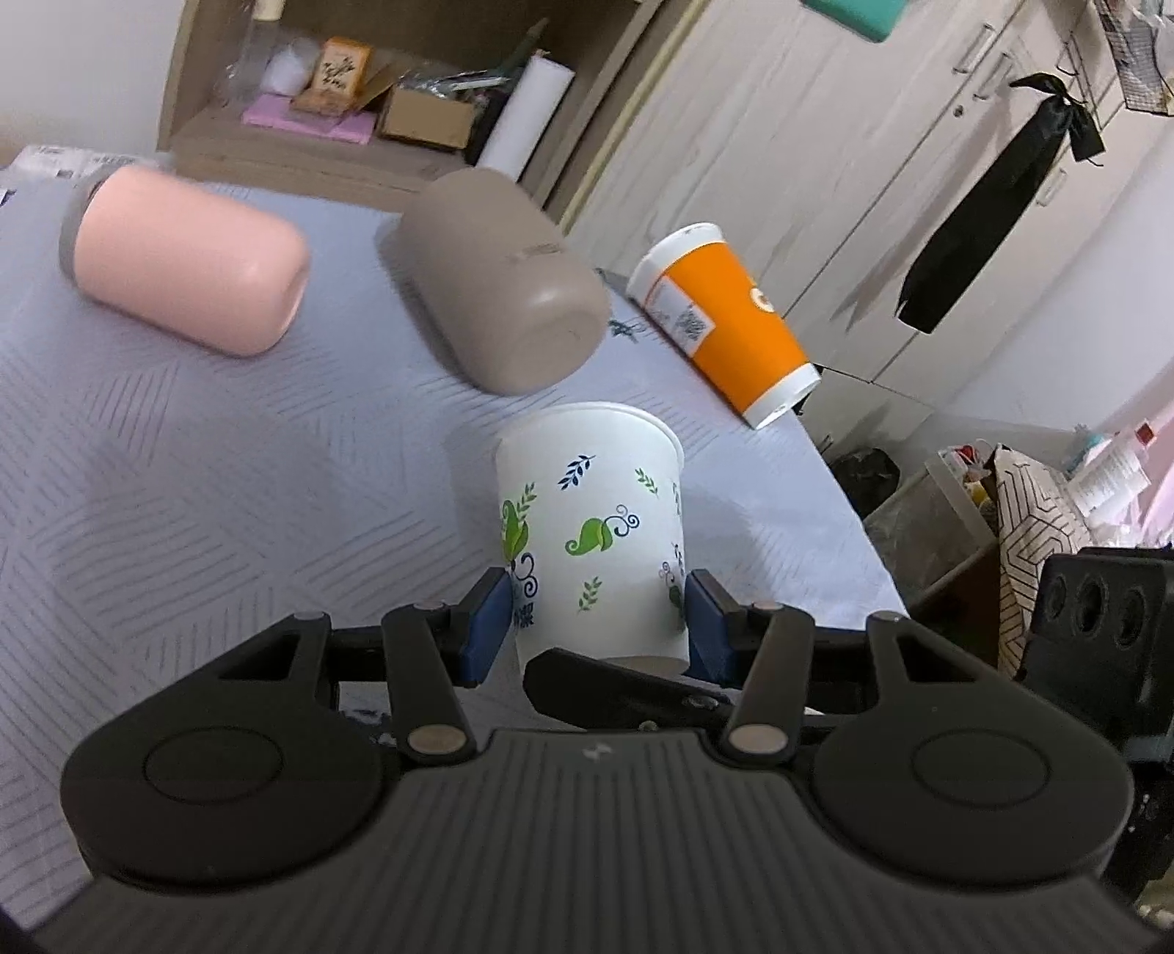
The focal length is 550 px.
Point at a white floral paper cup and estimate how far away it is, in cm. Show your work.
Location: (588, 478)
Opposite edges: (502, 541), (683, 537)
Size in pixels = sqrt((683 - 502)^2 + (541 - 537)^2) = 181 px
Real size: about 5.5 cm
Distance from the camera = focal length * real size / size in pixels = 550 * 5.5 / 181 = 16.7 cm
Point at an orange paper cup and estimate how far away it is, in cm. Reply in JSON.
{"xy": [690, 282], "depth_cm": 34.9}
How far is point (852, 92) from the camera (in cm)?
50.5
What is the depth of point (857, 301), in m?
0.811
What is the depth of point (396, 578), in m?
0.176
